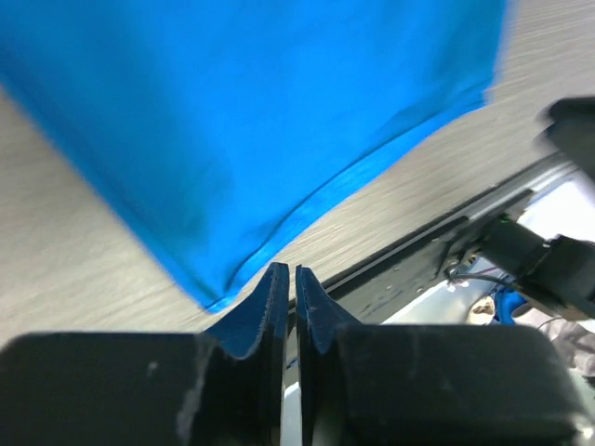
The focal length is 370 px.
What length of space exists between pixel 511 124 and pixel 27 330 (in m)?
0.401

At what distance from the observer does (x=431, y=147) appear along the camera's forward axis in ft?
0.914

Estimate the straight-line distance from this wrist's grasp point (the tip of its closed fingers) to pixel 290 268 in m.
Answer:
0.107

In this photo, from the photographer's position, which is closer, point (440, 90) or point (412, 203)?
point (440, 90)

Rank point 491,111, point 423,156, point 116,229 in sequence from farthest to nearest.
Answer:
point 491,111, point 423,156, point 116,229

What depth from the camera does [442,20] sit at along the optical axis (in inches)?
7.80

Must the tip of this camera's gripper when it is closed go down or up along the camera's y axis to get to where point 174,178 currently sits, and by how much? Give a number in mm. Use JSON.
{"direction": "up", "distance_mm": 38}

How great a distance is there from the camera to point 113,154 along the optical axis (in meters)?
0.133

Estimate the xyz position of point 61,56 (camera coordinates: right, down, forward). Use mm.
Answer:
(-70, -50, 107)

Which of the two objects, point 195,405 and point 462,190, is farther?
point 462,190

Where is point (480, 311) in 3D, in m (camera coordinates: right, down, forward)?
(0.391, 0.187, 0.780)

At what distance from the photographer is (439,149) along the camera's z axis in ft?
0.945

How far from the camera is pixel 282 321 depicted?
0.098 meters

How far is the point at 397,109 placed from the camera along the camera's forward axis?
21.6 cm

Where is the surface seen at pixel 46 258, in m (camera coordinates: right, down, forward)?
(-0.099, 0.013, 0.141)

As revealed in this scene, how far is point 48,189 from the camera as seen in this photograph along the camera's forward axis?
5.01 inches

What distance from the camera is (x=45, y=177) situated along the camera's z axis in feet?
0.409

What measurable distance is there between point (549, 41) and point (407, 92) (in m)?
0.181

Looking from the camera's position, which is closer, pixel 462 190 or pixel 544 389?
pixel 544 389

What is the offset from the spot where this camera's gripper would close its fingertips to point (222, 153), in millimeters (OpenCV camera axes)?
(-30, -50, 12)

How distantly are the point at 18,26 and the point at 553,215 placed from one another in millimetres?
834

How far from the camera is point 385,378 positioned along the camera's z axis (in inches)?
1.22

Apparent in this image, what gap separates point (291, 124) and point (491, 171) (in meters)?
0.300

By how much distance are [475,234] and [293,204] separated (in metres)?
0.333

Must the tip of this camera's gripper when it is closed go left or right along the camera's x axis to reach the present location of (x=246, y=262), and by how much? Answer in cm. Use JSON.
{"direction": "left", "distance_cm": 2.5}

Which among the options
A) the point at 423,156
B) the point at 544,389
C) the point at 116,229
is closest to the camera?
the point at 544,389

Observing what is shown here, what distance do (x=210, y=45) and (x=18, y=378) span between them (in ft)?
0.418
